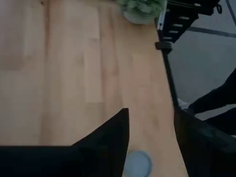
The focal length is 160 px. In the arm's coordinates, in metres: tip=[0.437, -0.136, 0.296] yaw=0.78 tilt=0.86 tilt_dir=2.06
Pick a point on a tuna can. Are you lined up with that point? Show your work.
Tuna can: at (138, 162)
Where the gripper would land if lowered vertically: (103, 154)
Gap right in the picture ≈ 0.076 m
Gap up in the picture ≈ -0.018 m
Picture right, in the arm's axes = (cos(yaw), sin(yaw)) = (cos(0.78), sin(0.78)) = (0.711, 0.703)
Picture up, in the arm's axes = (-sin(yaw), cos(yaw)) = (-0.703, 0.711)
Move = gap right * picture right + gap up * picture up = 0.076 * (0.711, 0.703) + (-0.018) * (-0.703, 0.711) = (0.067, 0.041) m
New position = tip + move = (0.437, -0.136) + (0.067, 0.041) = (0.504, -0.095) m
Length of the move = sqrt(0.067^2 + 0.041^2) = 0.079 m
Lined up (within 0.02 m)? 0.079 >= 0.02, so no
